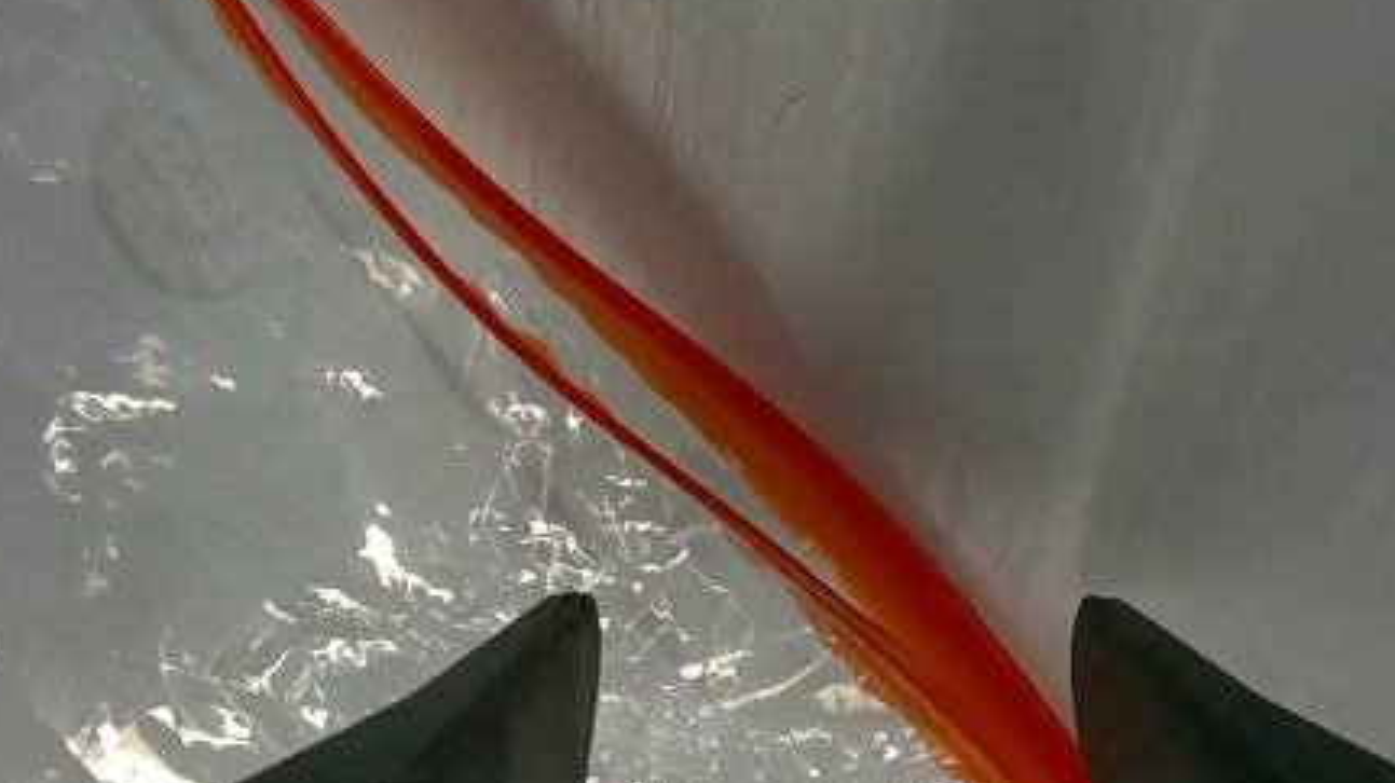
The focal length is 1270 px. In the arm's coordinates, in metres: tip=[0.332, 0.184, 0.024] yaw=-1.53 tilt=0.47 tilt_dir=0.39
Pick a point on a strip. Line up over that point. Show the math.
Strip: at (907, 629)
Spot straight below the gripper: (847, 570)
Error right in the image ~ 0.008 m
Error up in the image ~ -0.008 m
Image right, in the arm's axes = (cos(yaw), sin(yaw)) = (cos(-1.53), sin(-1.53)) = (0.041, -0.999)
Image up, in the arm's axes = (-sin(yaw), cos(yaw)) = (0.999, 0.041)
Move = error right * image right + error up * image up = 0.008 * (0.041, -0.999) + (-0.008) * (0.999, 0.041) = (-0.008, -0.008) m
New position = tip + move = (0.332, 0.184) + (-0.008, -0.008) = (0.324, 0.176) m
Distance to move = sqrt((-0.008)**2 + (-0.008)**2) = 0.011 m
Already lined up (within 0.02 m)? 0.011 < 0.02, so yes
